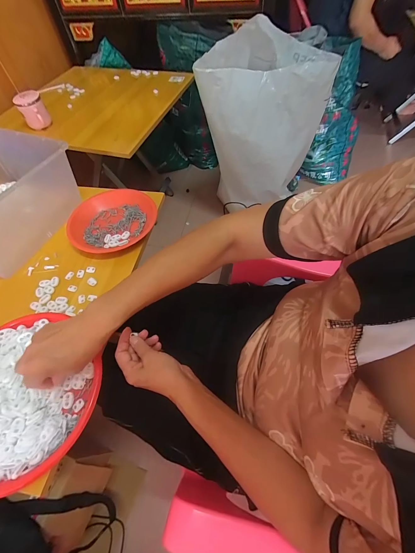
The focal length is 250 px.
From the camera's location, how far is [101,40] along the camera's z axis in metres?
1.065

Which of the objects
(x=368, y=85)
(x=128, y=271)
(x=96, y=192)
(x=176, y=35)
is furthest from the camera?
(x=368, y=85)

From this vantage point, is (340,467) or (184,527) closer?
(340,467)

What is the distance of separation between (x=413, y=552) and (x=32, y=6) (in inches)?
64.92

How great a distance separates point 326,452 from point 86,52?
1576mm

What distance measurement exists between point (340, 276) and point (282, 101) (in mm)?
701

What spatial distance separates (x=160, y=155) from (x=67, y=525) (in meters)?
1.443

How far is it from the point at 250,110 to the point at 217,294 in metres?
0.610

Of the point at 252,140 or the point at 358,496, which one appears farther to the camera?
the point at 252,140

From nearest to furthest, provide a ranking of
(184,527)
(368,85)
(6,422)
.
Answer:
(184,527)
(6,422)
(368,85)

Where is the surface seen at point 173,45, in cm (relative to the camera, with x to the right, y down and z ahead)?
(-13.3, -91.5, 99.3)

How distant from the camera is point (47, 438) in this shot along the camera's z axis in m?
0.333

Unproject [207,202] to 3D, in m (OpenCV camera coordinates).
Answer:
(0.002, -0.372, 1.264)

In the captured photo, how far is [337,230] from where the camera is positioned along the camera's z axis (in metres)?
0.264

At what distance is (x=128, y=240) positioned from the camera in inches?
21.34

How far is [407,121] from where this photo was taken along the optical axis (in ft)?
4.636

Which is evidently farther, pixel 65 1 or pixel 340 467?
pixel 65 1

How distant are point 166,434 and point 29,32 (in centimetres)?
151.1

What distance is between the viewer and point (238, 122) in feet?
2.610

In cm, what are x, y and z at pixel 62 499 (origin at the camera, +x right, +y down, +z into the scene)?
(-31.0, 47.7, 53.7)

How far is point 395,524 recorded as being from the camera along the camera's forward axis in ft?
0.611

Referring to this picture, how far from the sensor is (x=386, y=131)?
56.57 inches

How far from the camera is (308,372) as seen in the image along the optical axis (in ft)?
0.961
